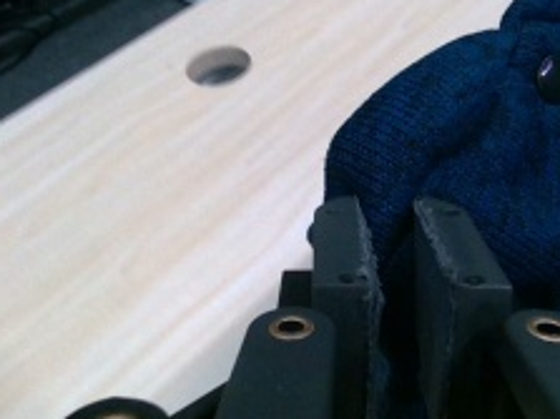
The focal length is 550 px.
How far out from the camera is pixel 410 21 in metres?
0.427

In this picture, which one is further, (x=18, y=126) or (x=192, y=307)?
(x=18, y=126)

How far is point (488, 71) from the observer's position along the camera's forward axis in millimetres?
107

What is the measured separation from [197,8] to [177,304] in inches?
11.62

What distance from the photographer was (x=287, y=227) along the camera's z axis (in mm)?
315

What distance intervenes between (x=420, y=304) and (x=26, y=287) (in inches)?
11.16

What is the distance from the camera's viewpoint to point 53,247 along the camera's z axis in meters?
0.335

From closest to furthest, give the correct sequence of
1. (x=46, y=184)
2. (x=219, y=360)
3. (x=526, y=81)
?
(x=526, y=81), (x=219, y=360), (x=46, y=184)

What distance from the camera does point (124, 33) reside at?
176.9 cm

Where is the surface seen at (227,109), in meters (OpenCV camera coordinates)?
(-0.036, -0.071, 0.392)

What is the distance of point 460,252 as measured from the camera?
7.8cm

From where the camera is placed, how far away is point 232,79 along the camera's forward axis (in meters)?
0.423

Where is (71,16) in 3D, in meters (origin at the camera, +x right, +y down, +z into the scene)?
(-0.678, -0.637, 1.870)

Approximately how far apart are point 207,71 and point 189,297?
0.704ft

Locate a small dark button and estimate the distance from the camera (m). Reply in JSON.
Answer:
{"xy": [556, 79], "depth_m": 0.123}

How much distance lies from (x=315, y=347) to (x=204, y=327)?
224 mm

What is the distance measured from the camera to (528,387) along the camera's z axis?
2.30 inches
